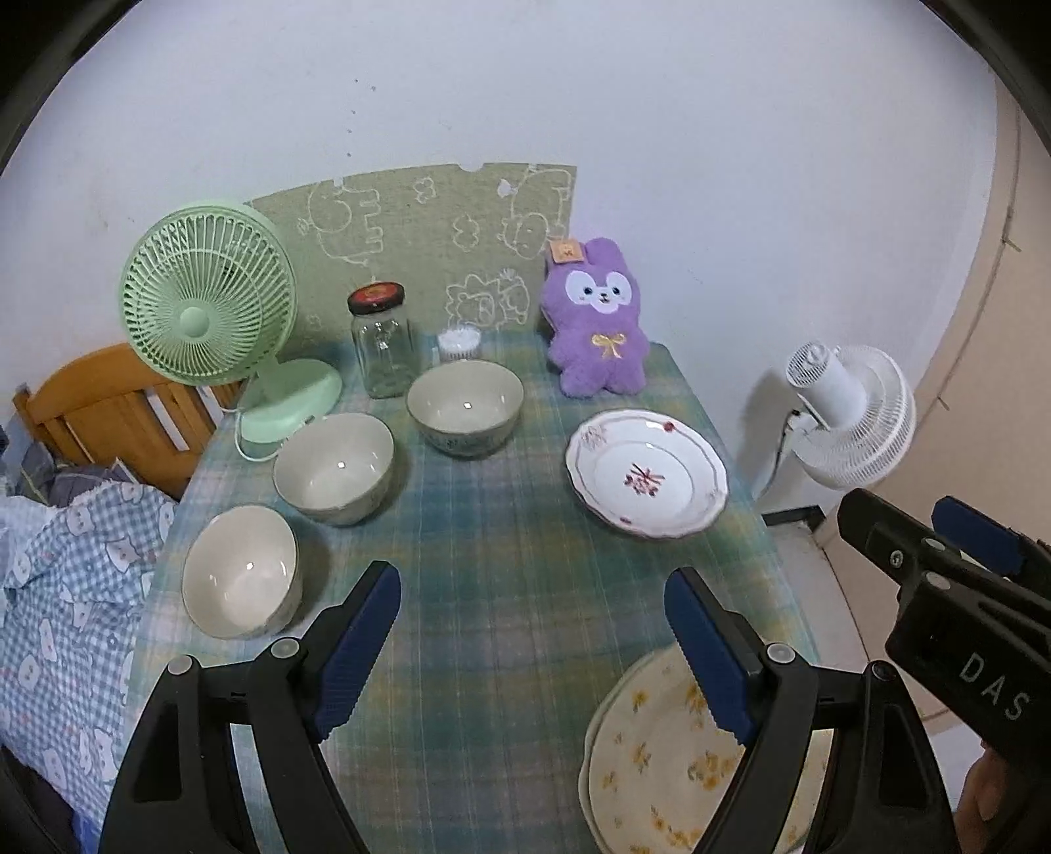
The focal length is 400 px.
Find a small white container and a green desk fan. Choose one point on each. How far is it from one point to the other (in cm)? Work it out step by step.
Small white container: at (458, 342), depth ≈ 48.4 cm
Green desk fan: at (211, 316), depth ≈ 27.9 cm
Difference in the image plane ≈ 21.7 cm
Depth difference = 48.4 − 27.9 = 20.5 cm
Straight-line distance = √(difference in the image plane² + depth difference²) = √(21.7² + 20.5²) = 29.9 cm
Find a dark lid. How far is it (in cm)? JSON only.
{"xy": [377, 297], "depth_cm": 42.8}
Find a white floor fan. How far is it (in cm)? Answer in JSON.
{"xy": [848, 414], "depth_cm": 54.3}
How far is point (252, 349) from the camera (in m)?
0.34
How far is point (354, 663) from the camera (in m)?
0.08
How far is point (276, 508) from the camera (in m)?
0.39
